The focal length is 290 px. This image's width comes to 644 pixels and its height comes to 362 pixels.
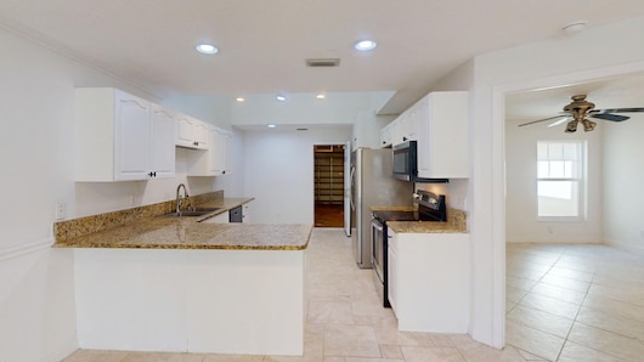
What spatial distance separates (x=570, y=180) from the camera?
18.5ft

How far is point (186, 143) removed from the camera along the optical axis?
3382 mm

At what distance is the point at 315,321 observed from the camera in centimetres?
279

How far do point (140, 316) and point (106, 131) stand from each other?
4.95 ft

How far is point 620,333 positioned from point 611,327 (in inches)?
3.9

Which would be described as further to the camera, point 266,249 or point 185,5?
point 266,249

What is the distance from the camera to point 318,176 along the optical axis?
11.3 m

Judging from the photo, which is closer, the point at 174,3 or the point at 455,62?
the point at 174,3

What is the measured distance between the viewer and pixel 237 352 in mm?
2273

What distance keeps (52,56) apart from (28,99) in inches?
15.5

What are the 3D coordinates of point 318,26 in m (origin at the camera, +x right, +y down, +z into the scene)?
(-0.02, -1.01, 1.81)

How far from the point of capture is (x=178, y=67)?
2.51 m

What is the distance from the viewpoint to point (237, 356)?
2248 millimetres

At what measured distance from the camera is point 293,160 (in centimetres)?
687

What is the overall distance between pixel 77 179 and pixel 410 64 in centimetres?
296

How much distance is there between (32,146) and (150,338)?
1.67 meters

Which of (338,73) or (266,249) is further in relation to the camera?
(338,73)

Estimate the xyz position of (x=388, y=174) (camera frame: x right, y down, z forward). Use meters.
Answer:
(0.96, -0.11, 4.27)

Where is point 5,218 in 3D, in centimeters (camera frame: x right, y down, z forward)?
(-202, 23, 175)

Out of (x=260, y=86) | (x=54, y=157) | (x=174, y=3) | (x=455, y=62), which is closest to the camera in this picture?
(x=174, y=3)

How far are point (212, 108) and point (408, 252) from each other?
3975 millimetres

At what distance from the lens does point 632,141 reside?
4955mm

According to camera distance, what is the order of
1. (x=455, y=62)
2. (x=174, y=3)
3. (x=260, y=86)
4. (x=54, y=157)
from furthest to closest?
(x=260, y=86) > (x=455, y=62) > (x=54, y=157) > (x=174, y=3)
